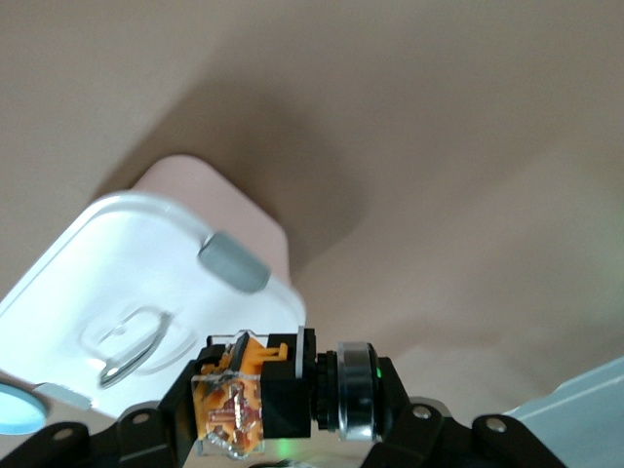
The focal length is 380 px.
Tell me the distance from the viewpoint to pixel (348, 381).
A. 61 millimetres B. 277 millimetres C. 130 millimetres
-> C
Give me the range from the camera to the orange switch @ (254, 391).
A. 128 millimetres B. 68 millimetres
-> A
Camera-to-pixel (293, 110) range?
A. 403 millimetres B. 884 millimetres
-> A
